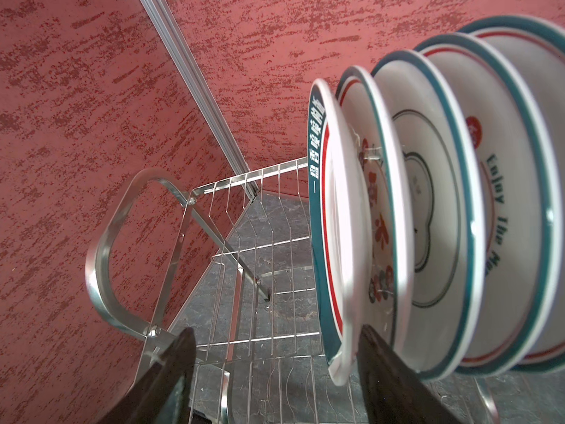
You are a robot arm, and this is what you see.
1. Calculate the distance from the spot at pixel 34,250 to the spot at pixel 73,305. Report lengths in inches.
4.9 in
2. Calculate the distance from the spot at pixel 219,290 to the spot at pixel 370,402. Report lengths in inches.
22.9 in
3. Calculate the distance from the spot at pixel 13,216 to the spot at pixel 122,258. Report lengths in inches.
7.4 in
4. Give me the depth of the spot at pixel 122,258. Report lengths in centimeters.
50.6 cm
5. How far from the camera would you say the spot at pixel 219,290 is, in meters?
0.616 m
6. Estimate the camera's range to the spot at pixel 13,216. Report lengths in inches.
13.9 in
